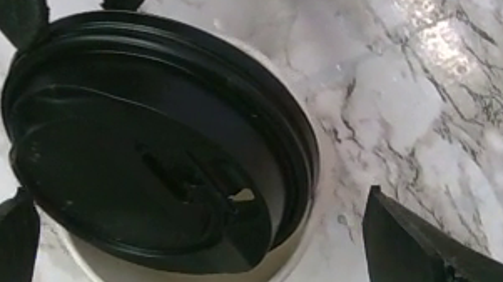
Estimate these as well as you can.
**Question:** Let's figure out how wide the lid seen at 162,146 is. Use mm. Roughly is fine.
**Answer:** Approximately 86 mm

